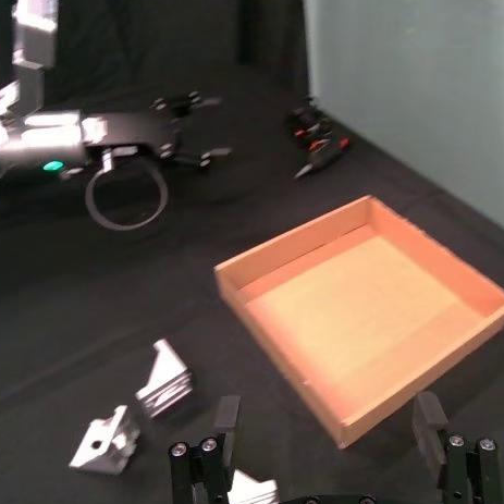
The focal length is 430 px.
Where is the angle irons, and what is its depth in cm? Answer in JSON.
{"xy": [168, 379], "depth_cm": 33.7}
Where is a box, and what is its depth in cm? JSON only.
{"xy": [428, 377], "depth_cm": 34.8}
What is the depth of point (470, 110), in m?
0.82
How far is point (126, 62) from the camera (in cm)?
88.6
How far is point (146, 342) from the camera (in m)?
0.40
